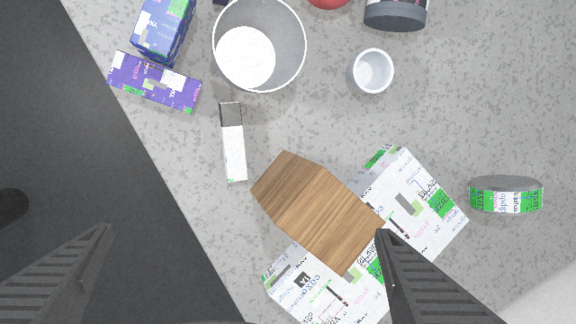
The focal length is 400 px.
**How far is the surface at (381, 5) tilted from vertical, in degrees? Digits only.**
35

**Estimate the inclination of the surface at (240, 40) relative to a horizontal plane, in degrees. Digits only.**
0

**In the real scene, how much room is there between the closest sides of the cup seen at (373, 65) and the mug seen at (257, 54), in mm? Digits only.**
76

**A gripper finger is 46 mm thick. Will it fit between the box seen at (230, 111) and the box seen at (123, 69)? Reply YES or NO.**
NO

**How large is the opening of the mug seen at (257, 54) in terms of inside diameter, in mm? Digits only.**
82

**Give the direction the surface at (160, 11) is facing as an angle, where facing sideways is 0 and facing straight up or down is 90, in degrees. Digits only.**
90

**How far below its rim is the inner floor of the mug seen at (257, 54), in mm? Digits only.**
99

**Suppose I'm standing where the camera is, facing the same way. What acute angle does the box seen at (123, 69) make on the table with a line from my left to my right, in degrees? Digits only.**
21

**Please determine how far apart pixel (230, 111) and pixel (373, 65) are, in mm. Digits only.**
183

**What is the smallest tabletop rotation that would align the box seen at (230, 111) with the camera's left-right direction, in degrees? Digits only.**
85

